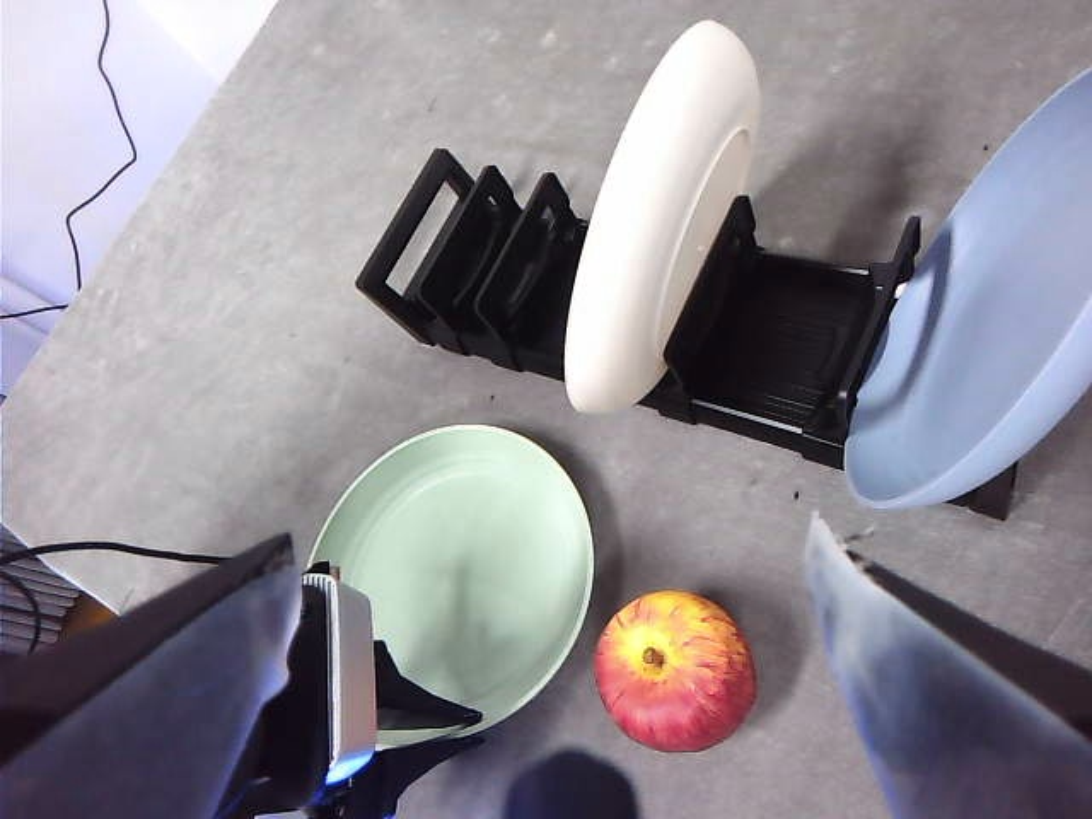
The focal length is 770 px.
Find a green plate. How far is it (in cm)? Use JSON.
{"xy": [461, 555], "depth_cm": 47.9}
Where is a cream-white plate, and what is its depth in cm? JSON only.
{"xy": [657, 214], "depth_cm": 31.0}
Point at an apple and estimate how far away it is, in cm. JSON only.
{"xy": [674, 671], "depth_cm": 34.6}
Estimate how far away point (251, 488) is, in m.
0.58
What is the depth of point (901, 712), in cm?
10.2
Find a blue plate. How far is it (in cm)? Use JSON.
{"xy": [990, 307], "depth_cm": 35.7}
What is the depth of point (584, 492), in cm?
46.9
